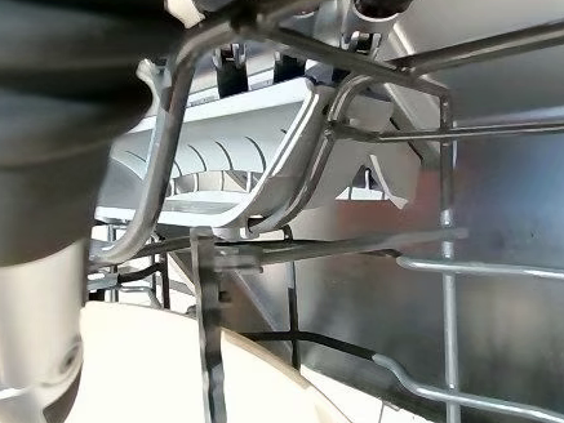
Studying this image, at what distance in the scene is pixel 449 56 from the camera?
145 millimetres

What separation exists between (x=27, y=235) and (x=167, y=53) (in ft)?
0.124

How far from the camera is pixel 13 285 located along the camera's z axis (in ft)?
0.225

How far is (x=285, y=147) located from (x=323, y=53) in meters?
0.042

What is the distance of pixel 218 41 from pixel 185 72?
0.019 metres

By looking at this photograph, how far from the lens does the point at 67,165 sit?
6.1 cm

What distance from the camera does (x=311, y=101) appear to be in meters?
0.146

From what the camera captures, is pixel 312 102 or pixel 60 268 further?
pixel 312 102

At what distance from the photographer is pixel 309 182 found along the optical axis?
0.542 ft

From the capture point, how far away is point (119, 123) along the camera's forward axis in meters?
0.060

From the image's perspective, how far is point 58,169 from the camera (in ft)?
0.197

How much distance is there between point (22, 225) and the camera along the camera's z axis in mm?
62

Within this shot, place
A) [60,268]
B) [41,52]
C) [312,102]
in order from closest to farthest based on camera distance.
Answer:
[41,52] < [60,268] < [312,102]

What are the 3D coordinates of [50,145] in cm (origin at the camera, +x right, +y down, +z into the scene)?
(-3.3, -1.0, 5.5)

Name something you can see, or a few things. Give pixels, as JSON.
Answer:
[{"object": "facing plate", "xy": [161, 418]}]

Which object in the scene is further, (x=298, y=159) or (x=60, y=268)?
(x=298, y=159)

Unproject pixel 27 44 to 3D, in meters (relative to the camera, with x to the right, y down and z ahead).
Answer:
(-0.031, -0.020, 0.046)
